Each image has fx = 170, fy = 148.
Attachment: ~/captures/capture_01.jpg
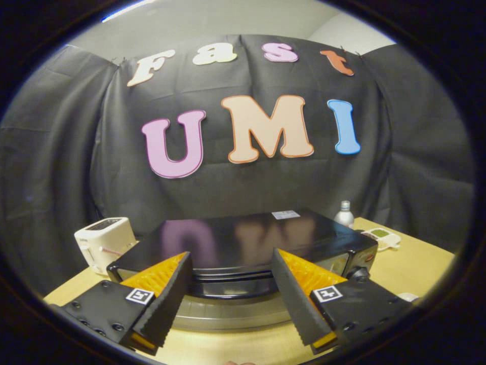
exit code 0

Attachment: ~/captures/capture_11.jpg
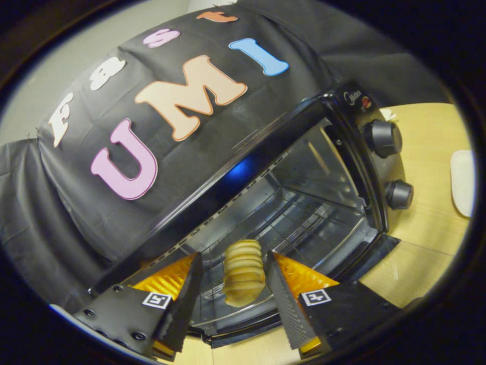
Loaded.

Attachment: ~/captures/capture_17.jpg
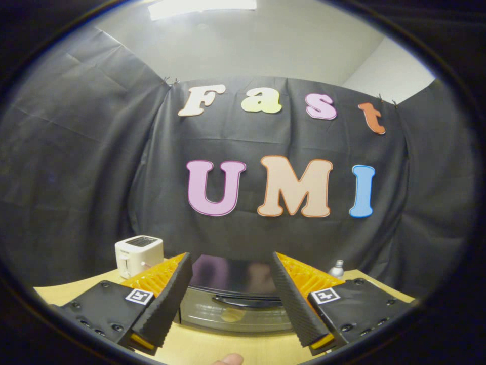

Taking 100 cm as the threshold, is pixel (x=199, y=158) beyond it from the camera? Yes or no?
no
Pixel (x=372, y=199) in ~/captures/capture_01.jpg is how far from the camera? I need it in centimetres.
75.3 cm
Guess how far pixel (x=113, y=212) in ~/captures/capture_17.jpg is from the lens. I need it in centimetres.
68.6 cm
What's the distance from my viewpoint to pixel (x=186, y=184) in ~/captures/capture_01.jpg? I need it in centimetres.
69.7 cm
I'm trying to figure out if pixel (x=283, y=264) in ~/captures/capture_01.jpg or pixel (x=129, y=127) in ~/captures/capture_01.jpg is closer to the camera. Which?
pixel (x=283, y=264) in ~/captures/capture_01.jpg
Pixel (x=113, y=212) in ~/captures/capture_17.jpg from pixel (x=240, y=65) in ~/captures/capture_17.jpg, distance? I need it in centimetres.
168.7 cm
